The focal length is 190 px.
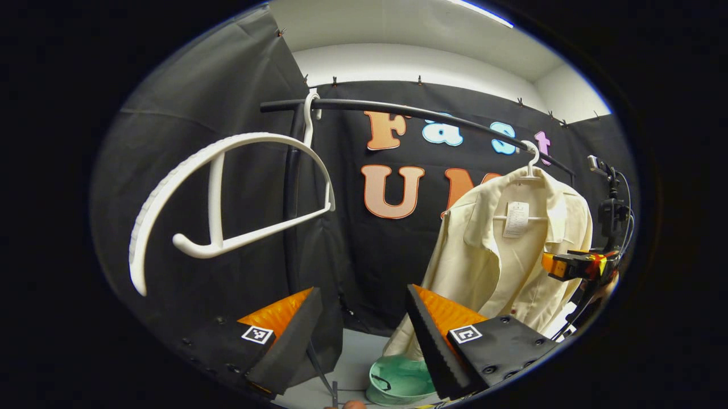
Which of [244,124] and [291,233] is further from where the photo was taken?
[244,124]

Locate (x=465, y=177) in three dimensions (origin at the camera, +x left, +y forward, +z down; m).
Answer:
(-0.547, 0.864, -0.177)

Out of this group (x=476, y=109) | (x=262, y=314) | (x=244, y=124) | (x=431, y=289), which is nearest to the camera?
(x=262, y=314)

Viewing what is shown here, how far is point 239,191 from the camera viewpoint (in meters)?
0.47

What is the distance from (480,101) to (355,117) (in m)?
0.85

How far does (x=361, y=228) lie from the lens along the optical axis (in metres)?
1.06

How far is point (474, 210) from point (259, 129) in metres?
0.72

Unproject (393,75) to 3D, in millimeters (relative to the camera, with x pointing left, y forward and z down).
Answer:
(-202, 941, -1033)

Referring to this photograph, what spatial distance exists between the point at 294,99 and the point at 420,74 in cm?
87.9

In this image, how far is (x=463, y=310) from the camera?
0.09 meters

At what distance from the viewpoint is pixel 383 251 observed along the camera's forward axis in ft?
3.37

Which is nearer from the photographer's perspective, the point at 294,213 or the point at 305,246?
the point at 294,213

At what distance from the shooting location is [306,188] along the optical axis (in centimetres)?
94.0

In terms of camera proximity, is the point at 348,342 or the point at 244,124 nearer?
the point at 244,124

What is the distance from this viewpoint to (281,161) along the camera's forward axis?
71.3 centimetres

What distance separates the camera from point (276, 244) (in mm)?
677

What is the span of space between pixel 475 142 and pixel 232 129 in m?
1.14

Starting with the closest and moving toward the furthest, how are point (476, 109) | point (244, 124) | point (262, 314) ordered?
point (262, 314) < point (244, 124) < point (476, 109)

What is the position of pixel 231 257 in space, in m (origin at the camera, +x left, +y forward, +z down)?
(0.396, 0.414, 0.173)

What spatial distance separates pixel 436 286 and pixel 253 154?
2.300 feet

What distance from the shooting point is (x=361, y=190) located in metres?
1.04

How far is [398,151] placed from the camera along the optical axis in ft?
3.09

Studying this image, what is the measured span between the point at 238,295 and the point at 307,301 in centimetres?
52.6
